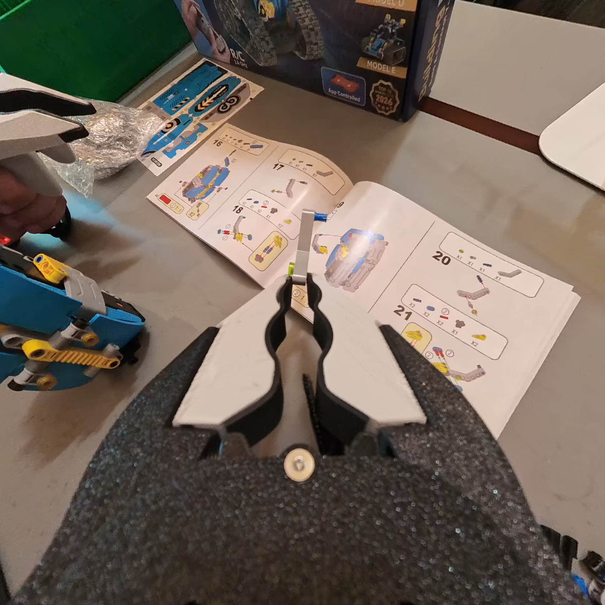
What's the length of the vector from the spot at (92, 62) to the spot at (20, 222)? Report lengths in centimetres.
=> ~23.5 centimetres
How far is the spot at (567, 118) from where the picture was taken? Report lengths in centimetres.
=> Roughly 21.9 centimetres.
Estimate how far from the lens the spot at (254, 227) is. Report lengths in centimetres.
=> Depth: 21.6 centimetres.
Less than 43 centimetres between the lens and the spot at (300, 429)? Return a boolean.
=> true
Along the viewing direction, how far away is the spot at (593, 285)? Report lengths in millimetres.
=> Estimated at 174 millimetres.
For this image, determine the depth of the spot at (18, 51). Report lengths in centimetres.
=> Depth: 26.4 centimetres.
